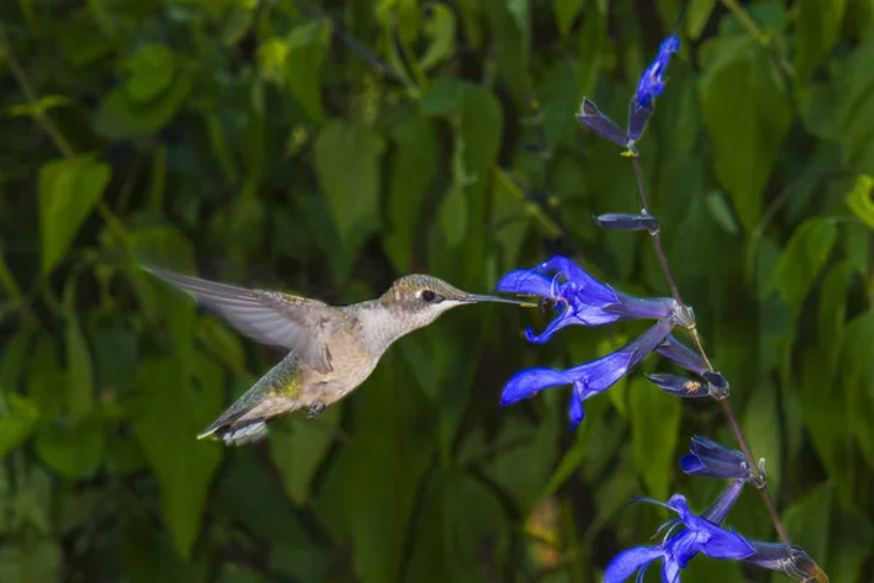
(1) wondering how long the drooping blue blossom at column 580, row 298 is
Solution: 39 mm.
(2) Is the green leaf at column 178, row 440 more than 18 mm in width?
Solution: Yes.
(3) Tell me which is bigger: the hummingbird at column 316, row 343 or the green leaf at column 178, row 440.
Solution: The hummingbird.
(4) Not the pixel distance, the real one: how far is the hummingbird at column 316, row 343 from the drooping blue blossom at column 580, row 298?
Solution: 133 mm.
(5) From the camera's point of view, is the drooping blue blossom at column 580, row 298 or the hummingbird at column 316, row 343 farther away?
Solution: The hummingbird.
